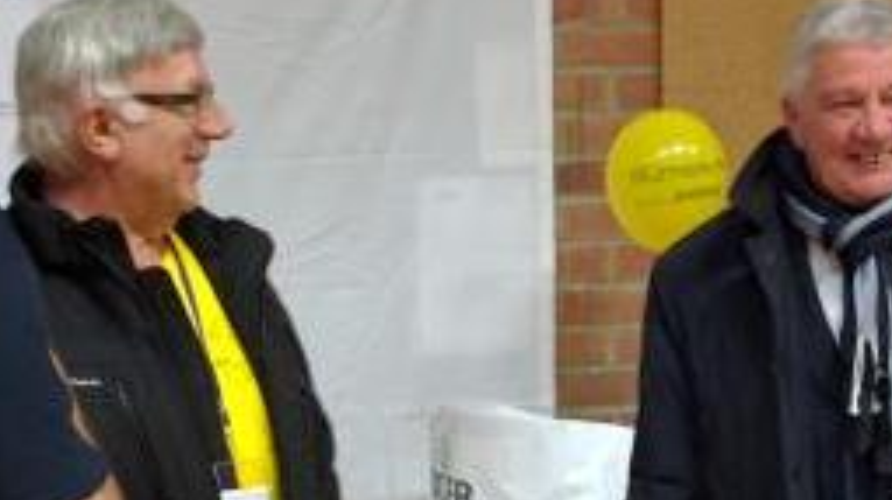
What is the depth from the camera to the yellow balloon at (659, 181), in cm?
437.9
